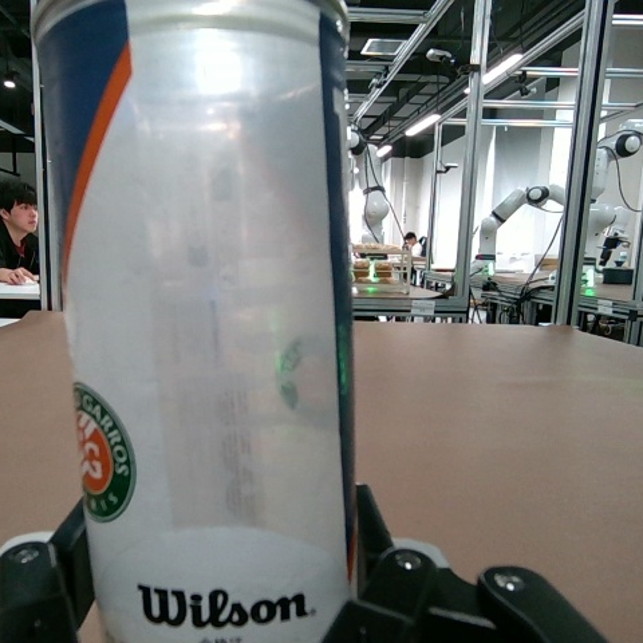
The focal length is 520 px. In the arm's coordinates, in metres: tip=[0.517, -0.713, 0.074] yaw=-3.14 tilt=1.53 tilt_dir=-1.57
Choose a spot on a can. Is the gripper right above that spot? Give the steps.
Can: at (196, 114)
Spot straight below the gripper: below the image
Offset right in the image ≈ -0.003 m
Offset up in the image ≈ -0.054 m (measured in the arm's xy plane; from this camera angle, the point appears above the landing spot)
Image right, in the arm's axes = (cos(yaw), sin(yaw)) = (cos(-3.14), sin(-3.14)) = (-1.000, -0.002)
Image up, in the arm's axes = (-sin(yaw), cos(yaw)) = (0.002, -1.000)
Move = offset right * image right + offset up * image up = -0.003 * (-1.000, -0.002) + (-0.054) * (0.002, -1.000) = (0.003, 0.054) m
Target = tip + move = (0.517, -0.713) + (0.003, 0.054) = (0.520, -0.659) m
Distance to move = sqrt(0.003^2 + 0.054^2) = 0.054 m
Lined up (within 0.02 m)? 0.054 >= 0.02, so no
